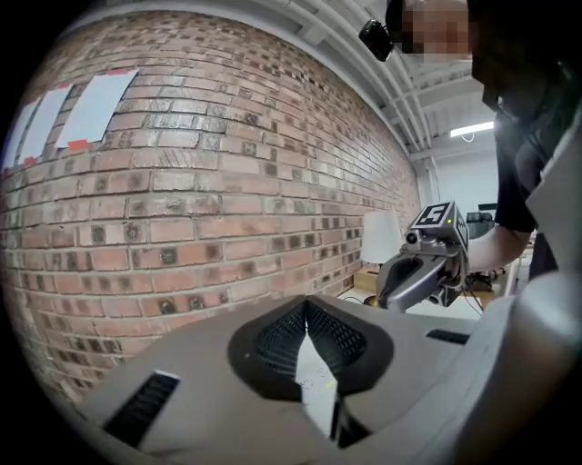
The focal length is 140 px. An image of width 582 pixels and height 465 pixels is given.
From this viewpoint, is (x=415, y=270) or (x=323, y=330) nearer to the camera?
(x=323, y=330)

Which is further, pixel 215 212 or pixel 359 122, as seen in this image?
pixel 359 122

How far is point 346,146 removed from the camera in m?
0.701

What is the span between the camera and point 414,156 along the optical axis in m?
2.141

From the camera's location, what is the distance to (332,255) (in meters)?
0.584

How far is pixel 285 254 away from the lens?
0.444m

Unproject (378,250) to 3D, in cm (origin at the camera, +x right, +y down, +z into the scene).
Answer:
(25.2, 7.4, 40.5)

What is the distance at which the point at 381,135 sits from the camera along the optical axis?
3.833 feet

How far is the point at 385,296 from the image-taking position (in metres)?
0.130

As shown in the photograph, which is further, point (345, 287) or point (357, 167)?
point (357, 167)

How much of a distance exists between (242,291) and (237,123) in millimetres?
516

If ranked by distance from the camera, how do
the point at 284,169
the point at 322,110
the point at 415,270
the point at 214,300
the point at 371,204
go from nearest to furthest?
1. the point at 415,270
2. the point at 214,300
3. the point at 284,169
4. the point at 322,110
5. the point at 371,204

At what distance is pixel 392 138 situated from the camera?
1.487 meters

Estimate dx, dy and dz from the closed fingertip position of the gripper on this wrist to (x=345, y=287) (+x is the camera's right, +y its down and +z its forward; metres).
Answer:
(0.215, 0.248, 0.527)

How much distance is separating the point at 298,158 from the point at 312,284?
1.609ft

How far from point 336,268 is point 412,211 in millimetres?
2068

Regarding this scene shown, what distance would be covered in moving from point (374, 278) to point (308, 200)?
0.473 meters

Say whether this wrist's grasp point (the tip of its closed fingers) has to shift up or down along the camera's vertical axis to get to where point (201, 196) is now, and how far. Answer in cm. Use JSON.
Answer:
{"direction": "up", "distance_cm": 13.2}

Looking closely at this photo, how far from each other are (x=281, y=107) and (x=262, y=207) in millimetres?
430

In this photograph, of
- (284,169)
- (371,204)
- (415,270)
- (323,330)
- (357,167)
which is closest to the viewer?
(323,330)

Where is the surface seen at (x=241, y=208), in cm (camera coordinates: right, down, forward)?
(-16.4, -5.3, 36.3)

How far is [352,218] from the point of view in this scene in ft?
2.265

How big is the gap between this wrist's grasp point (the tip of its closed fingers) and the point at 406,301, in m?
0.116

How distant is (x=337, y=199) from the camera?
62.0 cm

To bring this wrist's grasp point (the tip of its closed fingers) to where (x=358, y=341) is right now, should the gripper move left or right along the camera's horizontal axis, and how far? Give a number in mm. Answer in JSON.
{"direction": "right", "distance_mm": 19}

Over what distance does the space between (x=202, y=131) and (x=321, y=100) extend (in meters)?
0.674

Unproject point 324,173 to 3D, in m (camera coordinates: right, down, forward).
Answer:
(0.104, -0.239, 0.573)
